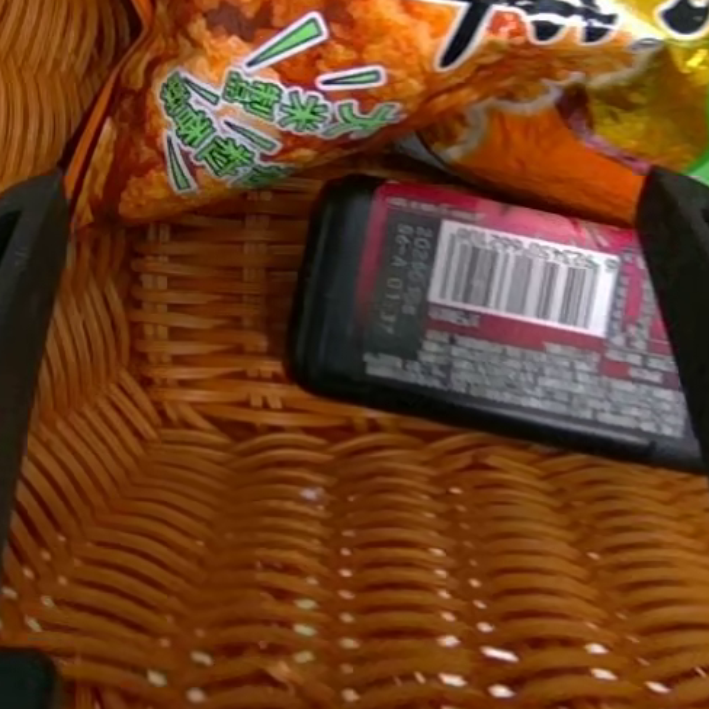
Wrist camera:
**Question:** quick one: does the white barcode label at (509, 275) move right or left to get to the snack bag at (366, 35)?
[A] left
[B] right
**Answer:** [A]

**Question:** Which horizontal direction does the basket at (308, 570) take toward the white barcode label at (509, 275) in this image, right or left?
[A] right
[B] left
**Answer:** [A]

**Question:** Down or up in the picture: which way must the snack bag at (366, 35) go to end up at the basket at (308, 570)?
[A] up
[B] down
**Answer:** [B]

**Question:** Does the white barcode label at (509, 275) measure more than 0.031 m in width?
[A] No
[B] Yes
**Answer:** [A]

**Question:** which way does the basket at (308, 570) move in the image to get to the white barcode label at (509, 275), up or down?
[A] down
[B] up
**Answer:** [B]

